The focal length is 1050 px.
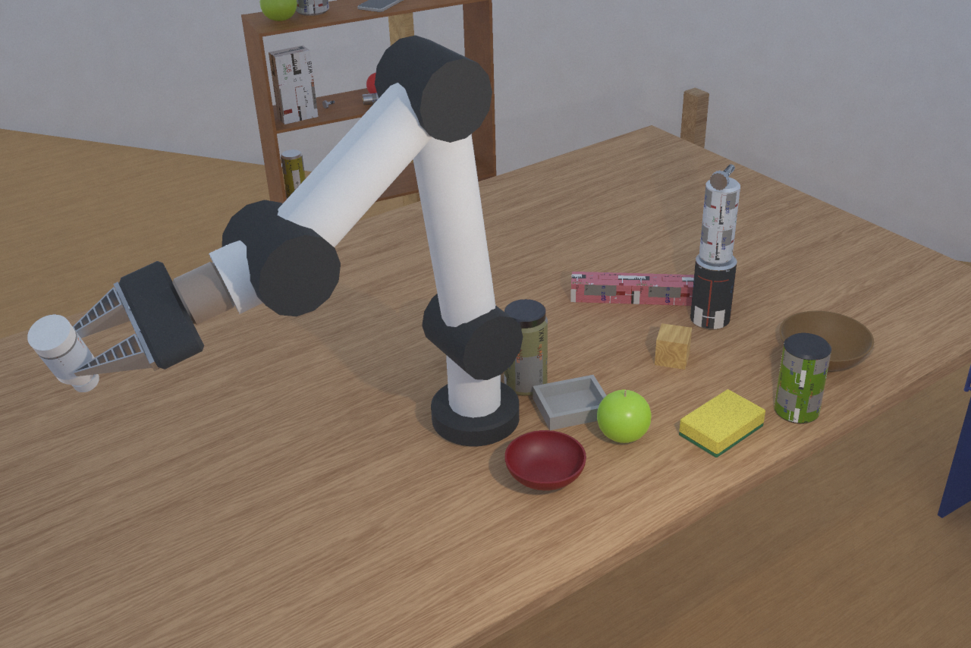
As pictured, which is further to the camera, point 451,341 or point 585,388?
point 585,388

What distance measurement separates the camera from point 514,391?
156.9 centimetres

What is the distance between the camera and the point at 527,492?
143.0 cm

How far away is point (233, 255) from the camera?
3.819ft

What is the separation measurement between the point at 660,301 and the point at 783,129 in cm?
208.0

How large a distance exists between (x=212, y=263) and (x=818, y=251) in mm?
1220

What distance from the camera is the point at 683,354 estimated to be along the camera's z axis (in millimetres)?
1645

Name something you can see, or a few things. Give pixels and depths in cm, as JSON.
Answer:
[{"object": "sponge", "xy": [721, 423], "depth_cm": 149.7}, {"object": "can", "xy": [712, 294], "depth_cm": 170.8}]

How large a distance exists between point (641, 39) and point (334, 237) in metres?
2.715

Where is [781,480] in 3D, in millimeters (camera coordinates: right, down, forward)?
(780, 413, 2757)

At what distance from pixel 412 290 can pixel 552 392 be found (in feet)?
1.317

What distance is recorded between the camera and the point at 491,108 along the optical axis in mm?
2667

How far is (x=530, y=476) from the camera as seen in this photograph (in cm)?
145.1

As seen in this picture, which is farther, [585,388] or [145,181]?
[145,181]

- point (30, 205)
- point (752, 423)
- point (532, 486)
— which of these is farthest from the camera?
point (30, 205)

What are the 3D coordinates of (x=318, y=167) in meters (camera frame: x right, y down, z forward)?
(-0.192, -0.181, 1.209)

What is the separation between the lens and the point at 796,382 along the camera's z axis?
1.497m

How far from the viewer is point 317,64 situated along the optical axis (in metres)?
4.170
